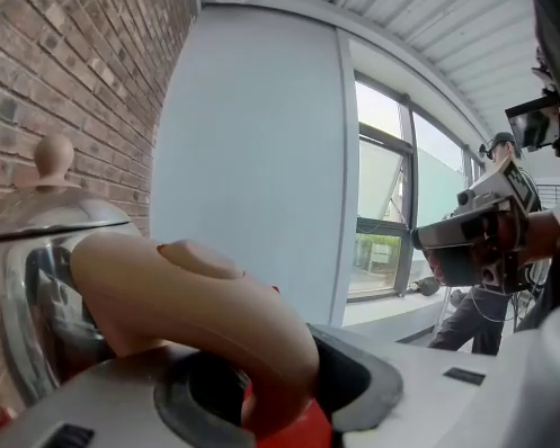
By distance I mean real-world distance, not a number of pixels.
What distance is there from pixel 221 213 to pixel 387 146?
161.8cm

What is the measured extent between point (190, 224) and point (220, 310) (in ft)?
2.729

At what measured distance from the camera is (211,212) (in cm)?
80.0

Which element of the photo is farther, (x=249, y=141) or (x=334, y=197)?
(x=334, y=197)

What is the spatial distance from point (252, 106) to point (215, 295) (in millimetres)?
1029

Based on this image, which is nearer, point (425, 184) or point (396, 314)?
point (396, 314)

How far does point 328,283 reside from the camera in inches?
38.48

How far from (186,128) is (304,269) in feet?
3.230

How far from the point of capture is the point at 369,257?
4.847 feet

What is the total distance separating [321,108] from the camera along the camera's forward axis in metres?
0.931

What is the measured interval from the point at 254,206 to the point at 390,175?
1.428 metres

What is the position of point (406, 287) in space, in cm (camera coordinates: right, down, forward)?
(132.2, 62.7, 146.4)

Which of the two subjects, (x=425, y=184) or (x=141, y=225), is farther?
(x=425, y=184)

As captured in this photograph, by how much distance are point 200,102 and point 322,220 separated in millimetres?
924

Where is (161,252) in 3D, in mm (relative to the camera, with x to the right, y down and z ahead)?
(-48, 11, 60)

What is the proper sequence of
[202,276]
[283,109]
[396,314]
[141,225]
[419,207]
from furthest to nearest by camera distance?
[419,207]
[396,314]
[283,109]
[141,225]
[202,276]

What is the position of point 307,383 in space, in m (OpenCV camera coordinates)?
(0.014, 0.078, 0.062)

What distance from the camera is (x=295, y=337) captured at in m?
0.065

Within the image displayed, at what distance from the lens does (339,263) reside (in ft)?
3.199

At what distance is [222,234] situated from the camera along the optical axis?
81.6 centimetres

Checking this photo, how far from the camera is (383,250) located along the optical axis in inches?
59.50

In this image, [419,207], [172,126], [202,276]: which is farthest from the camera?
[419,207]

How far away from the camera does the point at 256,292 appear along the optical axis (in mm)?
66
